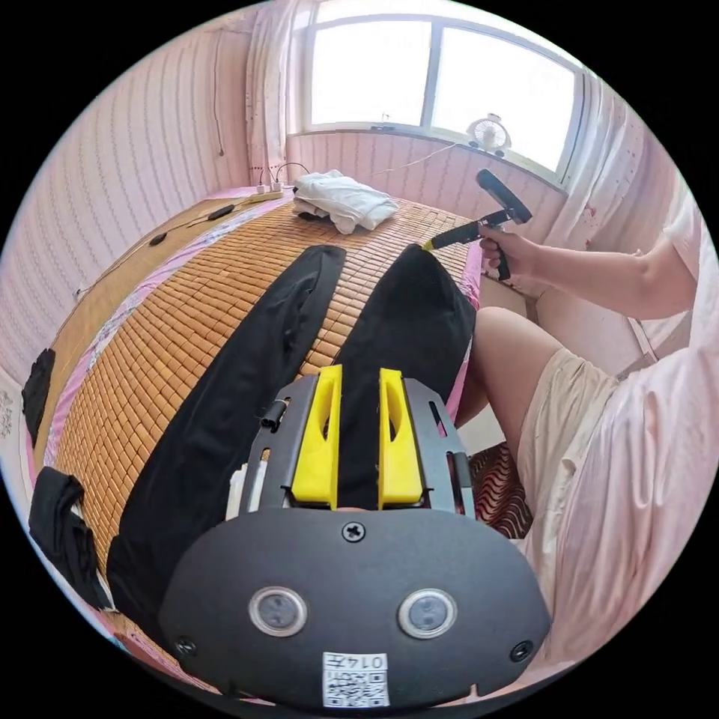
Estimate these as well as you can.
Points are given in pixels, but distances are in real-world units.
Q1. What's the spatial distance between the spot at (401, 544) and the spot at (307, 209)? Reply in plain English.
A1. About 87.1 centimetres, straight-line.

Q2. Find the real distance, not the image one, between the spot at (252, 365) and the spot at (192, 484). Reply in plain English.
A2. My estimate is 22.8 centimetres.

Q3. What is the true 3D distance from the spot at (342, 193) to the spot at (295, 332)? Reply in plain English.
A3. Around 55.8 centimetres.

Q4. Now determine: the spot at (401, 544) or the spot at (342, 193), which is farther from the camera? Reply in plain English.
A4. Looks like the spot at (342, 193).

